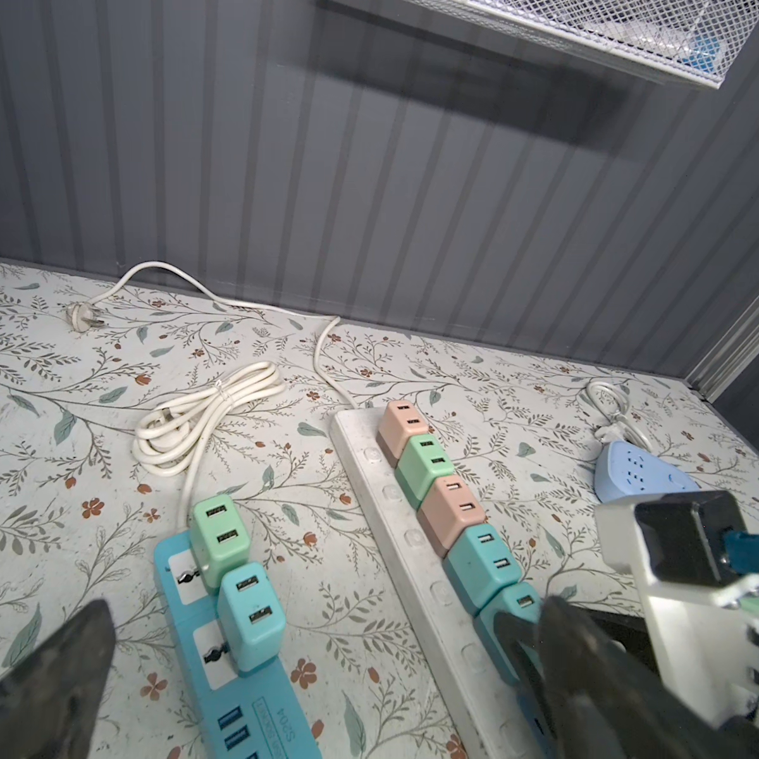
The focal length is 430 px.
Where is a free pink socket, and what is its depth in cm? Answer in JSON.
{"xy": [448, 512], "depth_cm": 31.8}
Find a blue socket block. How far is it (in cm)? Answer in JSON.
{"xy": [482, 567], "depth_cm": 28.8}
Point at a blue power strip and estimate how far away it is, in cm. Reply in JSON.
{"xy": [250, 713], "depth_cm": 23.4}
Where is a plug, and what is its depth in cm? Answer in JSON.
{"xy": [250, 607], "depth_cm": 23.3}
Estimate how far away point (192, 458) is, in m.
0.369
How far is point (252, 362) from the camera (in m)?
0.514
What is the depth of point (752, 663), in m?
0.172
